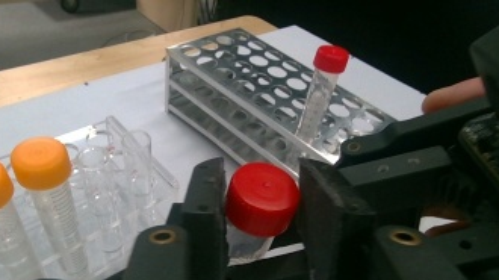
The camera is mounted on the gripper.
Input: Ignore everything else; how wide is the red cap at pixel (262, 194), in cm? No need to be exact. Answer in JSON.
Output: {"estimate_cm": 2}
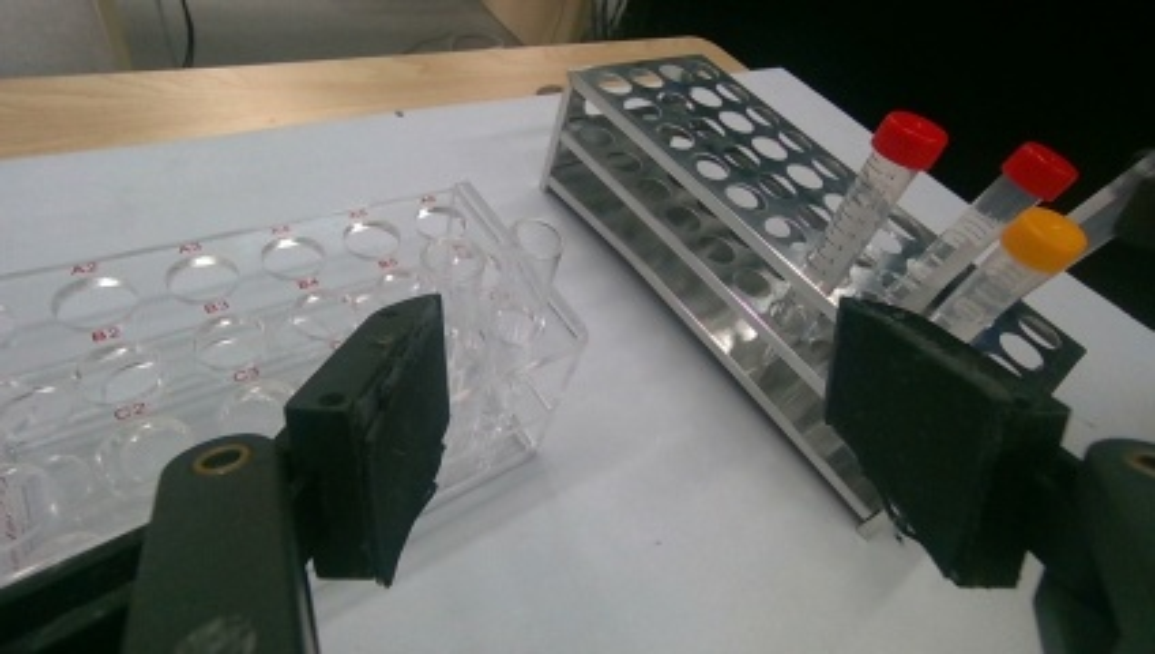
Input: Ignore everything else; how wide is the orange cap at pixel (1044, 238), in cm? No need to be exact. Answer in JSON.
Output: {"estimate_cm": 2}
